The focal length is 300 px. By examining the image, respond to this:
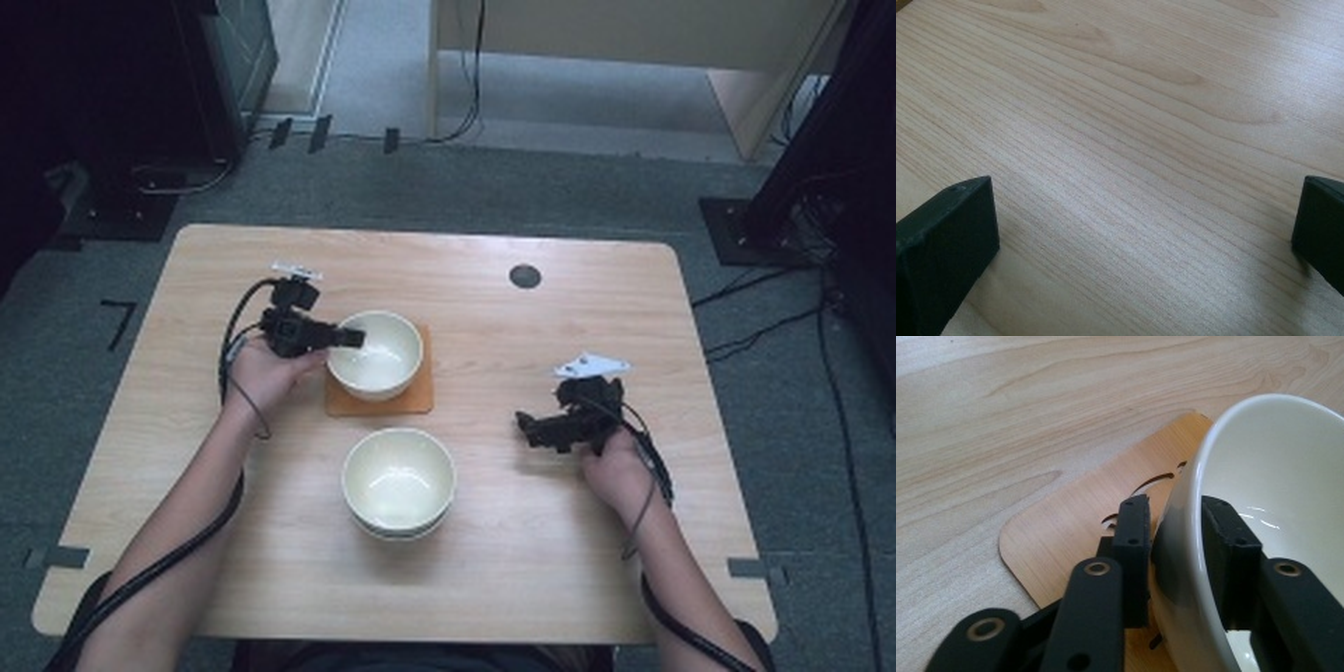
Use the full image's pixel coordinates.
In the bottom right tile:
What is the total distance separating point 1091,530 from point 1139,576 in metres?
0.056

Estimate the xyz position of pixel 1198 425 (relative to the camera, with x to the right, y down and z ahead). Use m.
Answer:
(0.046, -0.047, 0.177)

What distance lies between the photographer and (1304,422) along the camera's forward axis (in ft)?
0.451

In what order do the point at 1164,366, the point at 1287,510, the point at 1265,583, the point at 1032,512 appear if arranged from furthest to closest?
1. the point at 1164,366
2. the point at 1287,510
3. the point at 1032,512
4. the point at 1265,583

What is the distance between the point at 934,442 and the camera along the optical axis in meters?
0.125

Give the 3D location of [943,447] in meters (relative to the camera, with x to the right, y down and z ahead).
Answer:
(-0.069, -0.022, 0.125)

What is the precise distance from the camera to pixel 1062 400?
6.09 inches

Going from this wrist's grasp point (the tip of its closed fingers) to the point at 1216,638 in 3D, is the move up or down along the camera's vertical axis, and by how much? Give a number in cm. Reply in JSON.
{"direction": "down", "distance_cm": 2.3}

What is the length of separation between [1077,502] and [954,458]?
0.165ft

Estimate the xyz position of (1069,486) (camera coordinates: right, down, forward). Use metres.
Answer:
(-0.022, -0.008, 0.134)

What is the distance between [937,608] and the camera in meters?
0.104

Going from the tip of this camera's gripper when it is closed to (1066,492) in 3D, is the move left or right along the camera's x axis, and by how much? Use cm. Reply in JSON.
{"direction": "left", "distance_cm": 4.2}

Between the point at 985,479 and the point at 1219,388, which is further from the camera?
the point at 1219,388

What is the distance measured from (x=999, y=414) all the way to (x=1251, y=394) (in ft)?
0.573

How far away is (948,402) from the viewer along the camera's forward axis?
0.134 m

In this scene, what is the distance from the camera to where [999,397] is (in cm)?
14.3

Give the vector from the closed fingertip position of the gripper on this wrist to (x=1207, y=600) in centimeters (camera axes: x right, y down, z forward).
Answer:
(0.1, 1.5, -4.1)

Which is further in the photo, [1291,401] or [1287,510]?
[1287,510]

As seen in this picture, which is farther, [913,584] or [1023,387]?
[1023,387]

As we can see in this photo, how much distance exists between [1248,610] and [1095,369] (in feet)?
0.485

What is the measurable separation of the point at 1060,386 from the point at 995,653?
13.6 cm

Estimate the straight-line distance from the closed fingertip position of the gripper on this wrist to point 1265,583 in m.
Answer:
0.049

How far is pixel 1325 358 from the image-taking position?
29.2 centimetres

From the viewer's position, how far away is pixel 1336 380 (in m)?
0.283

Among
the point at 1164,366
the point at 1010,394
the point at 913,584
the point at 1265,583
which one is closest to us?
the point at 1265,583

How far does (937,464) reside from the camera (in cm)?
12.2

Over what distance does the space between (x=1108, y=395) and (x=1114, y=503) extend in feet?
0.214
